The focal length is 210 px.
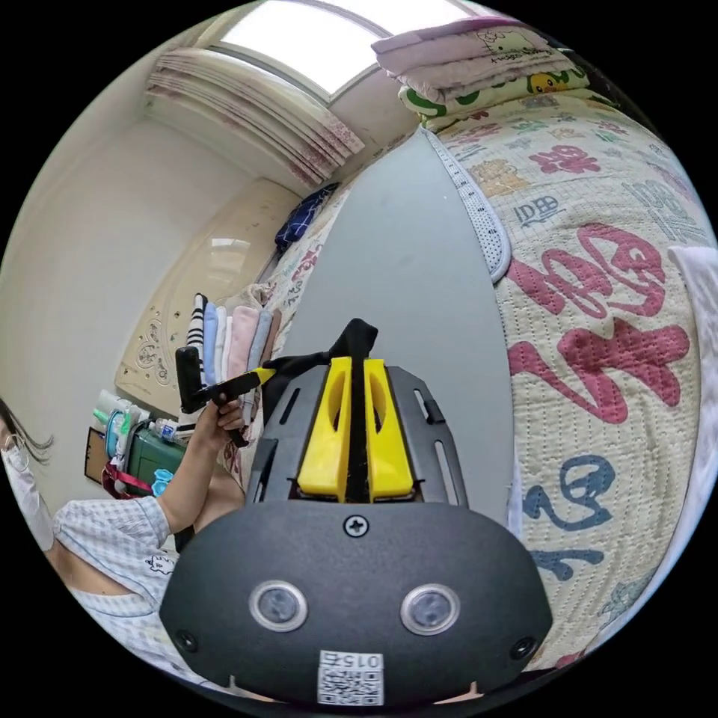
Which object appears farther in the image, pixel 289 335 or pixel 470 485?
pixel 289 335

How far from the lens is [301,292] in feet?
1.928

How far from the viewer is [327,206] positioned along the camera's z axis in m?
0.996

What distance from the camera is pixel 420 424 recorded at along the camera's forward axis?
7.7 centimetres

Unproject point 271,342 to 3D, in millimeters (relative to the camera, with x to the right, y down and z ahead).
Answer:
(-249, -65, 575)

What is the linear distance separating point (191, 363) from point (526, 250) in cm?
47.2

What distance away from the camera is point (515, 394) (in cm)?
13.5

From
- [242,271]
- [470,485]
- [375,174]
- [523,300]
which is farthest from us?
[242,271]

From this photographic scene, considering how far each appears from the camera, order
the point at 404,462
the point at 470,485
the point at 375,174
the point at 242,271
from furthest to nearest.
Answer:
the point at 242,271 → the point at 375,174 → the point at 470,485 → the point at 404,462

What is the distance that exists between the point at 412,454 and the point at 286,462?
1.69 inches

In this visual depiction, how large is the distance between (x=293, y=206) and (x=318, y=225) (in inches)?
33.46

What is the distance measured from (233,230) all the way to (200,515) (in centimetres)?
152.2

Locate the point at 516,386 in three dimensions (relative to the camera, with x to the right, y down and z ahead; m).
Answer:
(0.124, 0.017, 0.137)

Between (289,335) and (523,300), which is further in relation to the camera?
(289,335)

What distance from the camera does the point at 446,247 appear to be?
22.4cm

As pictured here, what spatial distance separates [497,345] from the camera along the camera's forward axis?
0.473 feet

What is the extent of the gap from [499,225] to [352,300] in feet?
0.766

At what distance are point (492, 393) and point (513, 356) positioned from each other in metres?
0.041

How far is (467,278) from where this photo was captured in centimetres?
18.7

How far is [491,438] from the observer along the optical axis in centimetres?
12.3

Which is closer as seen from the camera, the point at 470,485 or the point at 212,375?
the point at 470,485

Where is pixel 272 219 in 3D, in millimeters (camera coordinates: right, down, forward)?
(-615, -1045, 1241)

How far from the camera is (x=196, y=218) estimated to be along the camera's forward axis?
94.6 centimetres
